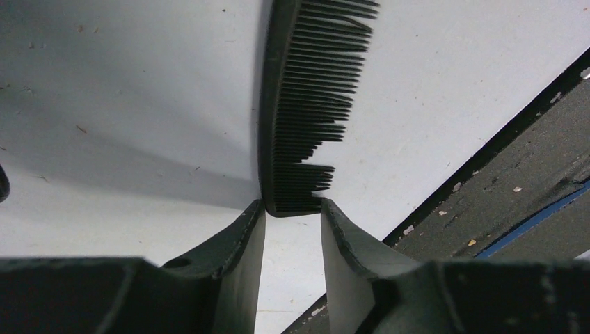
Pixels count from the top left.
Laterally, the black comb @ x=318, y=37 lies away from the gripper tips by 0.9cm right.
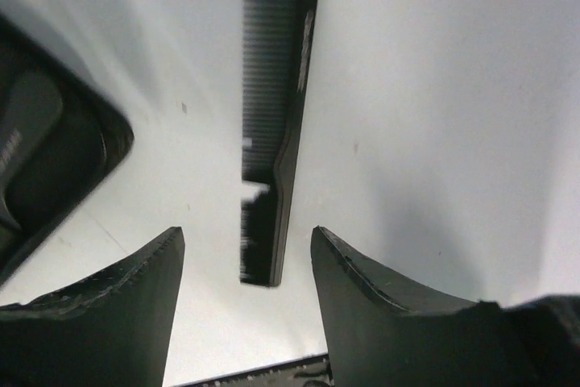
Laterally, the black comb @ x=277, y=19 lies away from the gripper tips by 1.2cm right.
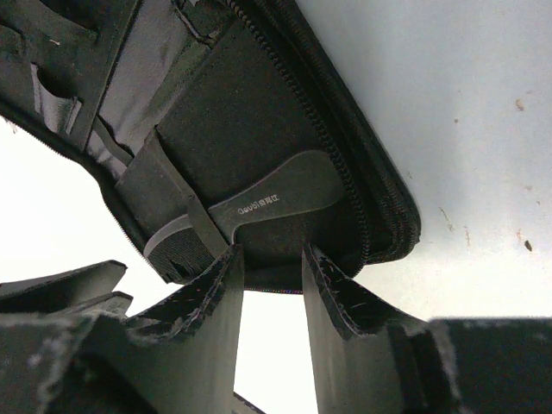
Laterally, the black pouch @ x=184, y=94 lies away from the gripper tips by 3.5cm left.
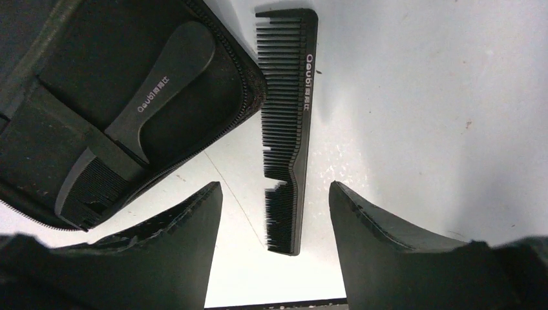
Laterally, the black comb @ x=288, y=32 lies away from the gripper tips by 0.6cm right.
